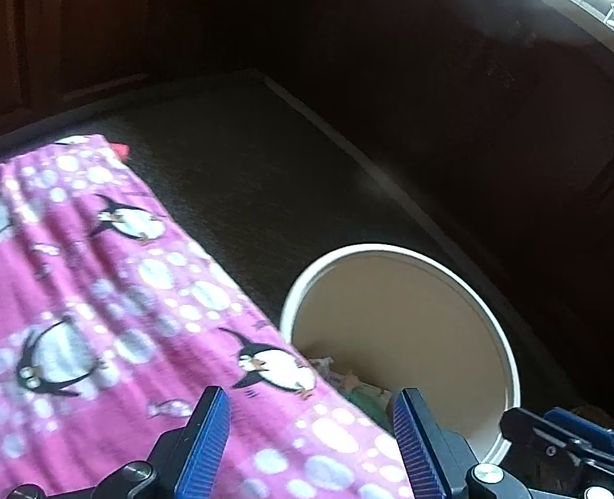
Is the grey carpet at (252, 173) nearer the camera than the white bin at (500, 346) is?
Nope.
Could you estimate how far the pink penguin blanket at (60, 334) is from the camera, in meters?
0.197 m.
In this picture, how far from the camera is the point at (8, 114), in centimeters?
87.5 cm.
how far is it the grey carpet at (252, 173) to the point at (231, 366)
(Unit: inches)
39.9 in.
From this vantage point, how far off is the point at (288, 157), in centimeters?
124.8 cm.
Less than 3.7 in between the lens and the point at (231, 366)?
Nope.
